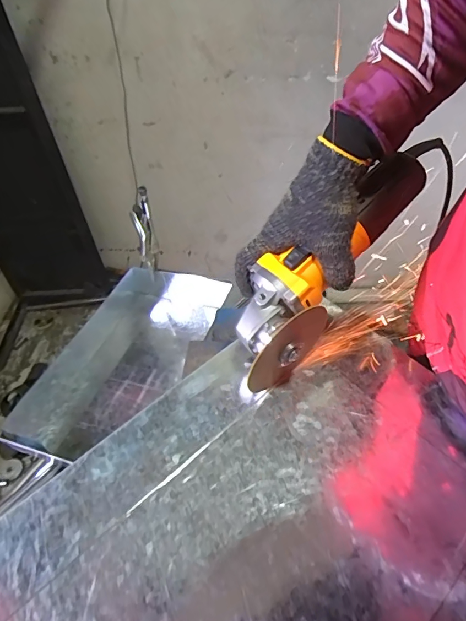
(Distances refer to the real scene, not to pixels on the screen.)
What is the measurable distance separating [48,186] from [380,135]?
1187mm

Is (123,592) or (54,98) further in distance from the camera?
(54,98)

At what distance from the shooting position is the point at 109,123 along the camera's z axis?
125.3cm

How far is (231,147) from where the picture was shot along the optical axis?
49.69 inches

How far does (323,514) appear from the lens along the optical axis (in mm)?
356

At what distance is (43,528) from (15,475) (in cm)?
97.4

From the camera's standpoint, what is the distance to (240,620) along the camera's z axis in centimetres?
31.6

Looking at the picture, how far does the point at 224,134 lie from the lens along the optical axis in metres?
1.23

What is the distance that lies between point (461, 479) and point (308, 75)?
1.04m

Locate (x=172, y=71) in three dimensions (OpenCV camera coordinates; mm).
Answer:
(-154, -622, 1076)

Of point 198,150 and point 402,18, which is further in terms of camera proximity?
point 198,150

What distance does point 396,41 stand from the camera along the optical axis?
0.34 m

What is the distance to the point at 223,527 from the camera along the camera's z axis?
355 millimetres

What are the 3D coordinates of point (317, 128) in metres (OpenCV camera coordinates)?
(0.246, -0.531, 1.179)

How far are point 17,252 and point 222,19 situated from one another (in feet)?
3.29

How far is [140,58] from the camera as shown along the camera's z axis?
3.464 feet

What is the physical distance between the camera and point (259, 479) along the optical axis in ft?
1.24

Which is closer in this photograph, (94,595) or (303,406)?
(94,595)

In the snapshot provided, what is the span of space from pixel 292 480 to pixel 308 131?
1.07 metres

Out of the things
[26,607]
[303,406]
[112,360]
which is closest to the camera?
[26,607]

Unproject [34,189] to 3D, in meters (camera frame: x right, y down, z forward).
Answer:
(-0.592, -0.367, 1.298)

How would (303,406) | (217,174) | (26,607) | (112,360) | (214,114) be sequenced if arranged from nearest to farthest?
(26,607) < (303,406) < (112,360) < (214,114) < (217,174)

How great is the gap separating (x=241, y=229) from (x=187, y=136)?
38.0 cm
